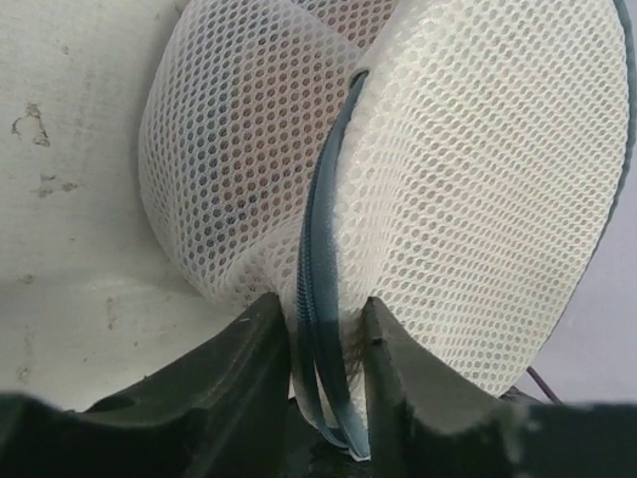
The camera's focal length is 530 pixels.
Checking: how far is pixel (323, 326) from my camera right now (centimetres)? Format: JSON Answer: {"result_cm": 12.2}
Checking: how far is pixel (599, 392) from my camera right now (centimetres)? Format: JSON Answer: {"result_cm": 68.6}
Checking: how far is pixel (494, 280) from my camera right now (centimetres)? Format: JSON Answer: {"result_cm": 18.4}
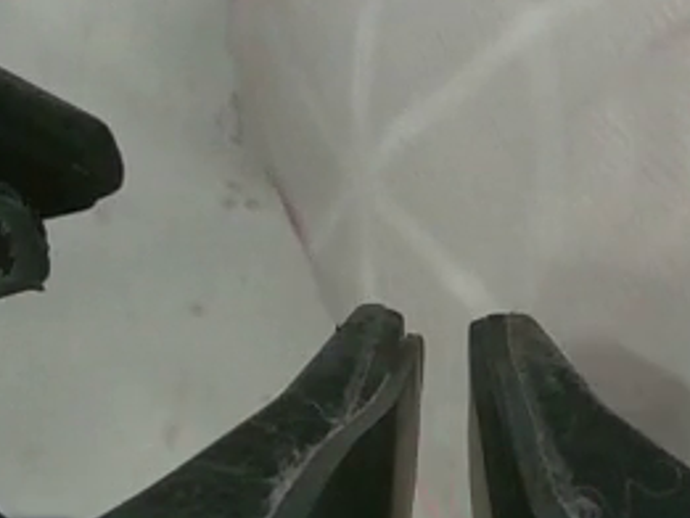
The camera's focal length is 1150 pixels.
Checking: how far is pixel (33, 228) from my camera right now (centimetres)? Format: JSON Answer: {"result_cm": 16.9}
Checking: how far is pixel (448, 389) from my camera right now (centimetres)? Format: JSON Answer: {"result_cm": 17.9}
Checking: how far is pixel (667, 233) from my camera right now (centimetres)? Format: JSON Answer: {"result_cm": 14.7}
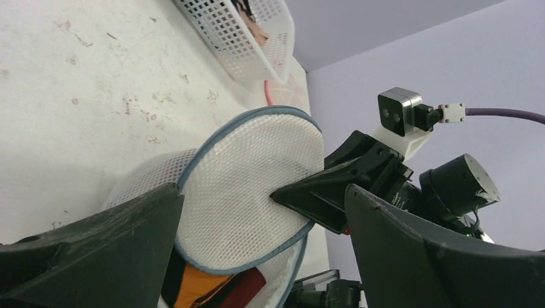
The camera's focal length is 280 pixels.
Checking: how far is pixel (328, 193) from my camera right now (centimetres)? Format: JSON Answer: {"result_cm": 27.5}
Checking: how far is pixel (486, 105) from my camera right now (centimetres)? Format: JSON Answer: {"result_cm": 77.1}
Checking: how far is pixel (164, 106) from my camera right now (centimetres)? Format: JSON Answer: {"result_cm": 40.6}
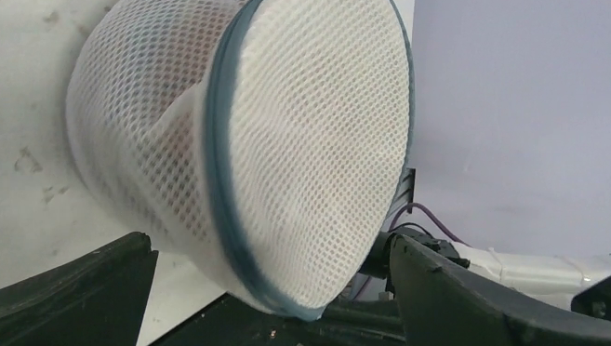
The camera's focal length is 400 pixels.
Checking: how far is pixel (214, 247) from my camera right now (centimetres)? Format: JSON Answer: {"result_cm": 15.1}
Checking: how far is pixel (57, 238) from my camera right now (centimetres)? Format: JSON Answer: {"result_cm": 21.1}
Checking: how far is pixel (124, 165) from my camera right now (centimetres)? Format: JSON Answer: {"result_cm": 16.7}
